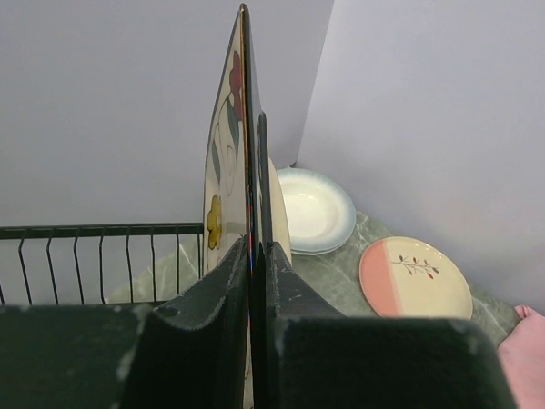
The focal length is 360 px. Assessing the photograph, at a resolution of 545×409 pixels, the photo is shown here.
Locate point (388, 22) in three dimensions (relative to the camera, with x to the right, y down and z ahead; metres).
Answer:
(0.187, -0.293, 0.567)

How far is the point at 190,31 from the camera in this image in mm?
425

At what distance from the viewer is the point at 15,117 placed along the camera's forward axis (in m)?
0.326

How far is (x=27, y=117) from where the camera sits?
33.4 cm

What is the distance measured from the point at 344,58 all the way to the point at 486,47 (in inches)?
9.12

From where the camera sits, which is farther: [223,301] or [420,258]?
[420,258]

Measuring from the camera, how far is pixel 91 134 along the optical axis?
397 millimetres

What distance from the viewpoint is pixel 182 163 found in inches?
21.48

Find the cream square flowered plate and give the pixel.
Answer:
(224, 166)

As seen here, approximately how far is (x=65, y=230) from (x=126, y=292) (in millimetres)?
258

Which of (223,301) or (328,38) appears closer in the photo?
(223,301)

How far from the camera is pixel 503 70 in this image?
0.502 meters

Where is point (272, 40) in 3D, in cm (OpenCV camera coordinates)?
(0.0, -25.4, 54.9)

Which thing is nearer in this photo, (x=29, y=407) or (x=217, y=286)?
(x=29, y=407)

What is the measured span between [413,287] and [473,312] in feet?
0.373

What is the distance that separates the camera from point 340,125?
729 mm

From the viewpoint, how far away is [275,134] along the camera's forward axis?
2.347 feet

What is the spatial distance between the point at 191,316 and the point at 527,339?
0.700 meters
